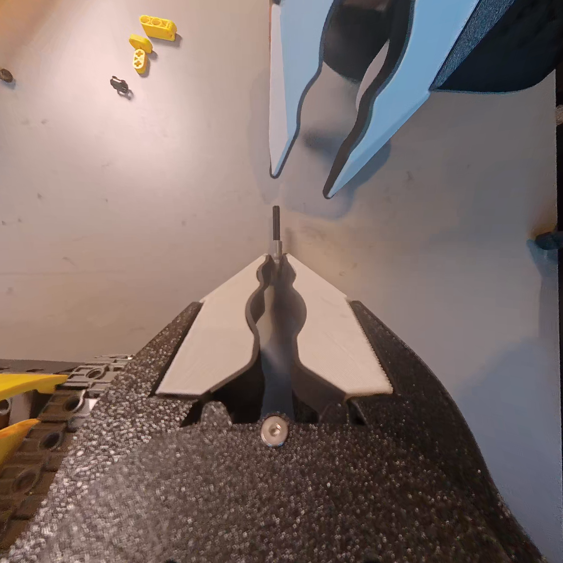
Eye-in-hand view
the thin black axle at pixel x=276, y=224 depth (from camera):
14.8 cm
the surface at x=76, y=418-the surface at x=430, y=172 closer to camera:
the surface at x=76, y=418
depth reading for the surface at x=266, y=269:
12.5 cm
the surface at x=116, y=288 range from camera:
15.0 cm
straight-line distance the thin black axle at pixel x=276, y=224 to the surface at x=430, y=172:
11.8 cm
